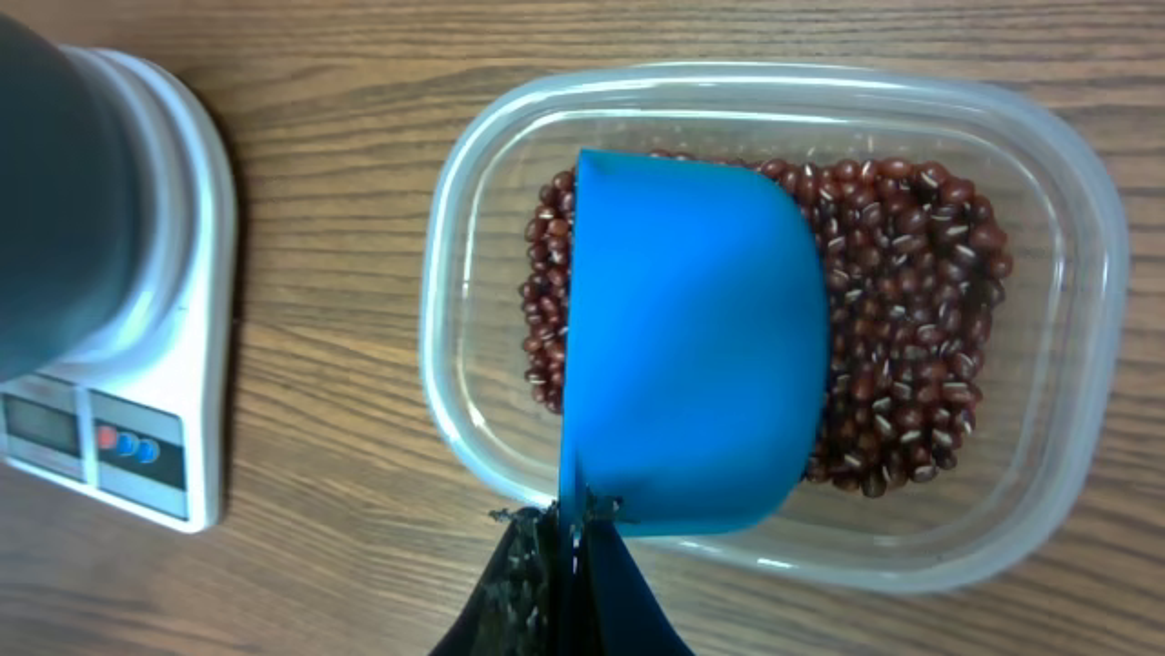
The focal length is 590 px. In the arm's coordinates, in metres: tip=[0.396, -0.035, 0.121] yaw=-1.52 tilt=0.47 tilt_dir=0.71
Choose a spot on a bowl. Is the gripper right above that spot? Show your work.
Bowl: pixel (750, 121)
Going straight down, the gripper lands at: (683, 400)
Error right in the image: about 0.023 m
Error up in the image: about 0.083 m
Image right, in the arm's axes = (cos(yaw), sin(yaw)) = (cos(-1.52), sin(-1.52)) = (0.051, -0.999)
Image up, in the arm's axes = (-sin(yaw), cos(yaw)) = (0.999, 0.051)
Move = error right * image right + error up * image up = 0.023 * (0.051, -0.999) + 0.083 * (0.999, 0.051) = (0.084, -0.019) m
Goal = tip + move = (0.396, -0.035) + (0.084, -0.019) = (0.480, -0.054) m
Length of the move = sqrt(0.084^2 + (-0.019)^2) = 0.086 m
Lined up (within 0.02 m)? 0.086 >= 0.02, so no
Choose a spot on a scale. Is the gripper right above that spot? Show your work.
Scale: pixel (111, 418)
Going straight down, the gripper lands at: (683, 400)
Error right in the image: about -0.278 m
Error up in the image: about -0.025 m
Image right, in the arm's axes = (cos(yaw), sin(yaw)) = (cos(-1.52), sin(-1.52)) = (0.051, -0.999)
Image up, in the arm's axes = (-sin(yaw), cos(yaw)) = (0.999, 0.051)
Move = error right * image right + error up * image up = -0.278 * (0.051, -0.999) + (-0.025) * (0.999, 0.051) = (-0.039, 0.276) m
Goal = tip + move = (0.396, -0.035) + (-0.039, 0.276) = (0.357, 0.241) m
Length of the move = sqrt((-0.039)^2 + 0.276^2) = 0.279 m
Lined up (within 0.02 m)? 0.279 >= 0.02, so no
